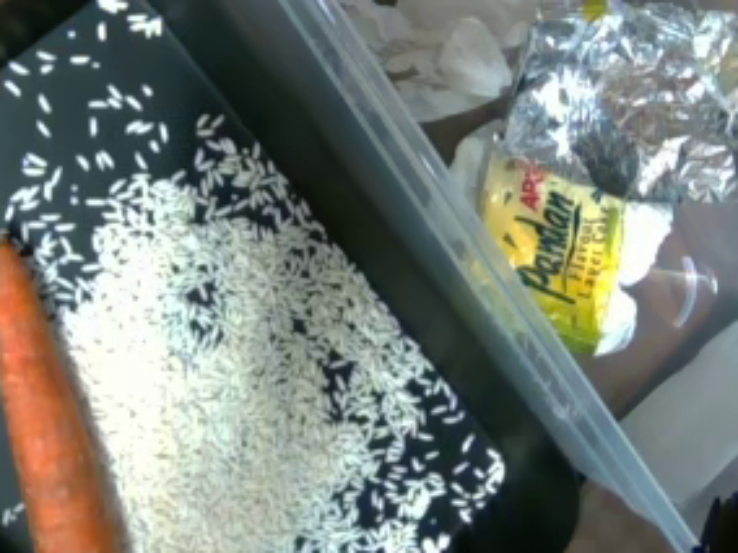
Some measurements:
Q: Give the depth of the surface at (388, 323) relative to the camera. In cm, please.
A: 33.0
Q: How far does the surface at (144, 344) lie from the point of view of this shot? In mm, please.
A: 296
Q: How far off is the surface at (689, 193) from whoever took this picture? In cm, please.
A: 27.6
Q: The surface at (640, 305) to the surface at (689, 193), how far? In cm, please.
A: 10.4
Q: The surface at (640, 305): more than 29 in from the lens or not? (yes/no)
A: no
